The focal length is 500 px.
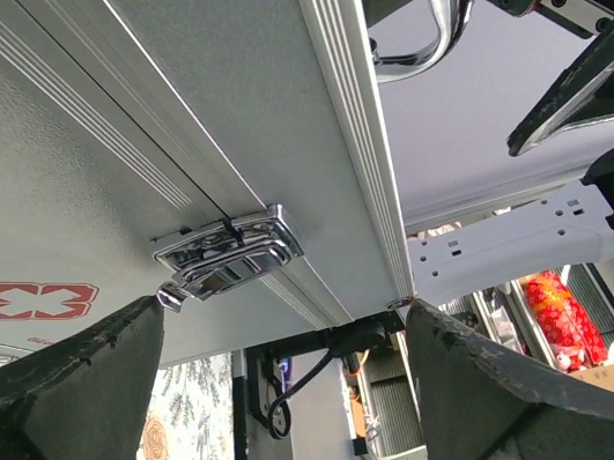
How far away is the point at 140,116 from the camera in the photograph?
0.084 metres

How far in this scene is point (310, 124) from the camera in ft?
0.323

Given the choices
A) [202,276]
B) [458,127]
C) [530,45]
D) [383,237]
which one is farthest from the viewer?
[458,127]

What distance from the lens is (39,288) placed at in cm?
13.8

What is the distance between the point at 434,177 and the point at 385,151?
0.738 metres

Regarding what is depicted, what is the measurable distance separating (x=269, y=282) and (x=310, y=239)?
32 millimetres

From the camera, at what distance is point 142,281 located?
0.485ft

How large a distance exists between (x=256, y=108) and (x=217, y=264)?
2.00 inches

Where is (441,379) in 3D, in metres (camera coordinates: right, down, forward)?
(0.030, 0.034, 0.112)

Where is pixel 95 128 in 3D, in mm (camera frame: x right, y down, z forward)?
(-36, -17, 83)

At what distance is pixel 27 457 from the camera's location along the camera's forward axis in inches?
2.79

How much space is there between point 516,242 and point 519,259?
15mm

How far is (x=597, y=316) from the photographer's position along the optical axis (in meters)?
3.922

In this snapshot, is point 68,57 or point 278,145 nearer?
point 68,57

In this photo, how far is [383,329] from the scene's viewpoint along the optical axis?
458mm

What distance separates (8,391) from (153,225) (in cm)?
5.2

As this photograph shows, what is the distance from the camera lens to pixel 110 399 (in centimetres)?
10.4

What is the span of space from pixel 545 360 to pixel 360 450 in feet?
10.557

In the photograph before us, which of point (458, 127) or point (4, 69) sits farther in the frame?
point (458, 127)

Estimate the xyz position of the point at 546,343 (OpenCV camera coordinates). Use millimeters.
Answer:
(1747, 835, 3665)

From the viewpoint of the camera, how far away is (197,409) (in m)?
0.338

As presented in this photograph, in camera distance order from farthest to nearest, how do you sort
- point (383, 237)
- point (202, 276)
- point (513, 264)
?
1. point (513, 264)
2. point (383, 237)
3. point (202, 276)

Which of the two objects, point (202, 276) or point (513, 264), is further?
point (513, 264)
